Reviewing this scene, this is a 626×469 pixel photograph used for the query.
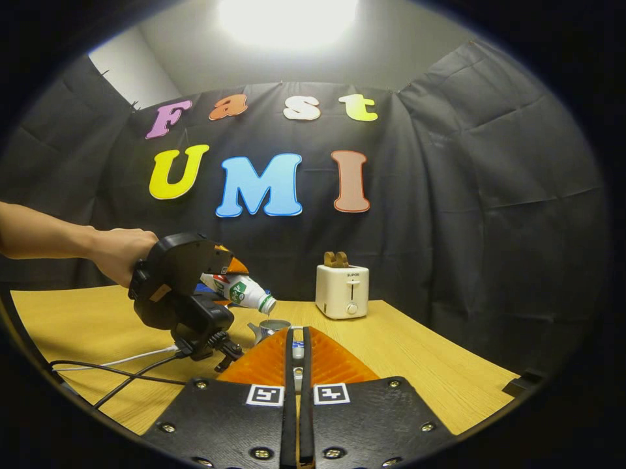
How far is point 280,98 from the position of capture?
91.9 centimetres

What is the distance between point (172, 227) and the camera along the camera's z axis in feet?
2.450

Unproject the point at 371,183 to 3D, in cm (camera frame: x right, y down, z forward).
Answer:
(25.2, -24.7, 84.0)

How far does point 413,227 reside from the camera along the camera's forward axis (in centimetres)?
75.7

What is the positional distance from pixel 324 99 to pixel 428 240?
3.140ft

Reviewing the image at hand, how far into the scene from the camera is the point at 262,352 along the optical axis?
0.319ft

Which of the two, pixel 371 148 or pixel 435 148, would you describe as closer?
pixel 435 148

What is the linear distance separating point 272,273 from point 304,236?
0.684ft

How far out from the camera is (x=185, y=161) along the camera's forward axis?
31.25 inches

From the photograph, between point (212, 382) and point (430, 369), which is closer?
point (212, 382)

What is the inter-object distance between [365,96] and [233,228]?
43.25 inches

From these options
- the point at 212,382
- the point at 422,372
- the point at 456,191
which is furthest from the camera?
the point at 456,191

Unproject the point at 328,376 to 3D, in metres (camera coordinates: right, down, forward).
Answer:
(0.010, 0.075, 0.076)

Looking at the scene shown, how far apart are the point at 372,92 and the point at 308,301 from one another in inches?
52.25

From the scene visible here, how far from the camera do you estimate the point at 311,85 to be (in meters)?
0.953

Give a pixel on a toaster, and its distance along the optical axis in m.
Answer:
(342,291), 0.538 m

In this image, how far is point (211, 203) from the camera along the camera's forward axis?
0.781 m

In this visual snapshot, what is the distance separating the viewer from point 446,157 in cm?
64.4
